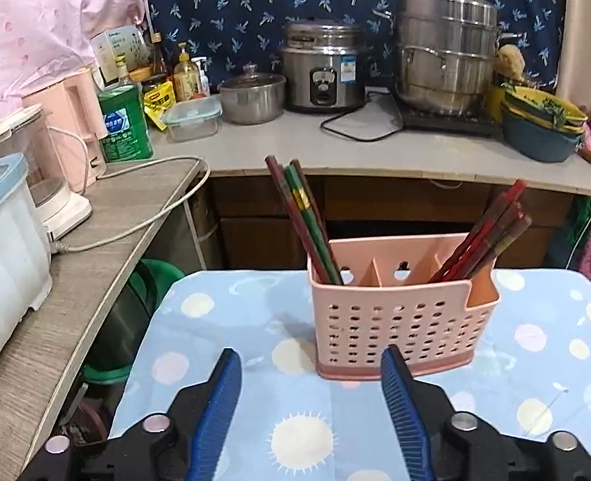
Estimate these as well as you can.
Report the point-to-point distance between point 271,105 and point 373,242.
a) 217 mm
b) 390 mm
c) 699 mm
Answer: c) 699 mm
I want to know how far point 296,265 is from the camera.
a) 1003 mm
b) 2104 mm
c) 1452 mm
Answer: a) 1003 mm
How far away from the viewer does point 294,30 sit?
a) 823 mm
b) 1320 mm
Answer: a) 823 mm
